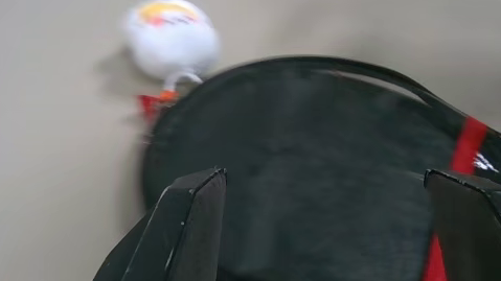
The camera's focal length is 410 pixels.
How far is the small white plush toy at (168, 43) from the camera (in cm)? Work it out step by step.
Physical span ≈ 6.2 cm
Opposite edges: (136, 62), (210, 20)
Apparent span = sqrt((210 - 136)^2 + (62 - 20)^2) = 85 px
Depth = focal length * physical span / apparent span = 410 * 6.2 / 85 = 29.9 cm
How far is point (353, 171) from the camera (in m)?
0.223
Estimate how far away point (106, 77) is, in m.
0.291
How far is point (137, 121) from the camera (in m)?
0.261
